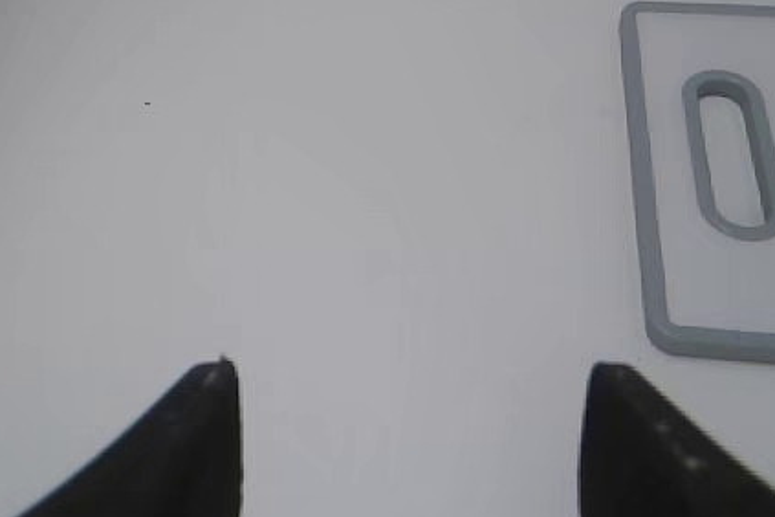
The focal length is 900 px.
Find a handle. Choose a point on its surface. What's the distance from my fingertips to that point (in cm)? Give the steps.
Where the fingertips would meet: at (409, 436), depth ≈ 12.0 cm
Handle: at (711, 83), depth ≈ 48.0 cm
Forward = object depth - fingertip depth = 48.0 - 12.0 = 36.0 cm
Right of the fingertips ≈ 16.7 cm
Down from the fingertips ≈ -9.1 cm
Straight-line distance = √(forward² + right² + down²) = √(36.0² + 16.7² + (-9.1)²) = 40.7 cm
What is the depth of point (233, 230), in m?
0.43
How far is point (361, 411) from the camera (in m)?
0.37
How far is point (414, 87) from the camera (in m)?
0.49
